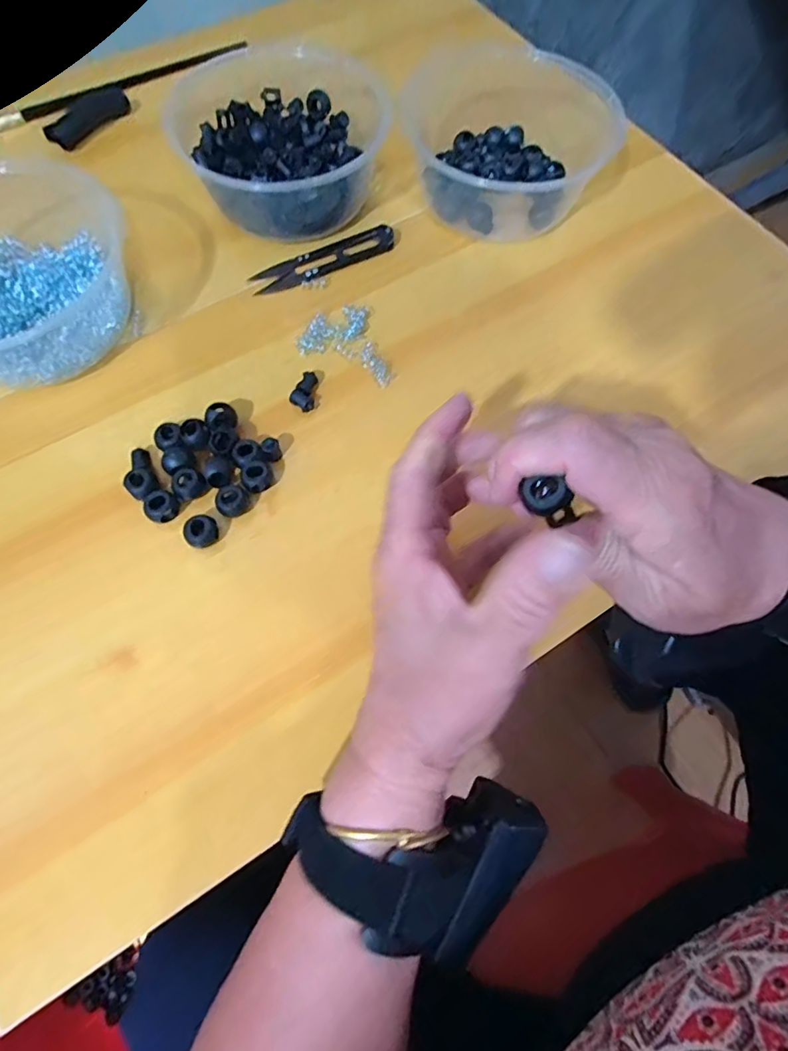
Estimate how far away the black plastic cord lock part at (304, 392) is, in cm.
30.5
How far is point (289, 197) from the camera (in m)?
0.34
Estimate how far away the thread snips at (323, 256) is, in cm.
34.2
